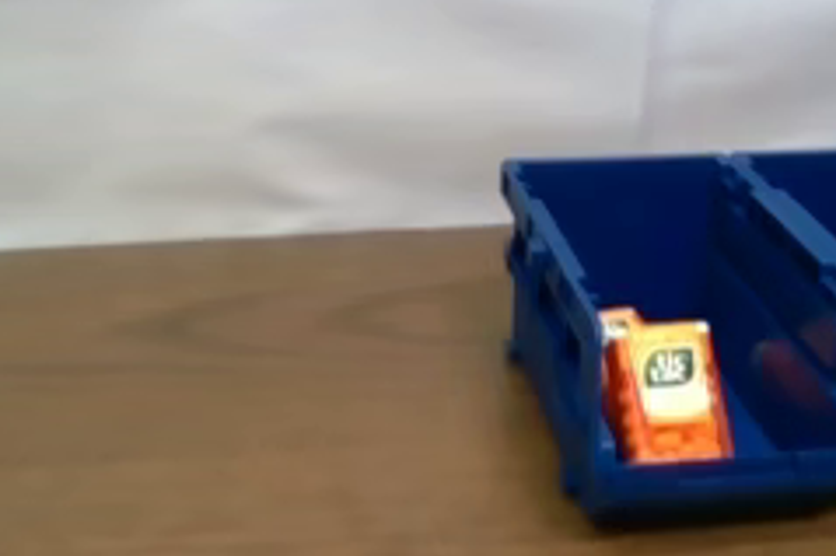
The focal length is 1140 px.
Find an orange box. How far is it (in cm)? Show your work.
Position in the image: (662, 375)
Edge pixels: (605, 388), (720, 381)
Apparent size = √((720 − 605)² + (388 − 381)²) = 115 px
True size ≈ 4.1 cm
Distance = focal length × true size / apparent size = 1140 × 4.1 / 115 = 40.6 cm
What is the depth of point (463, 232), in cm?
61.8
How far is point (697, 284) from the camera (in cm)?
50.3
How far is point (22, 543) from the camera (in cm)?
39.4
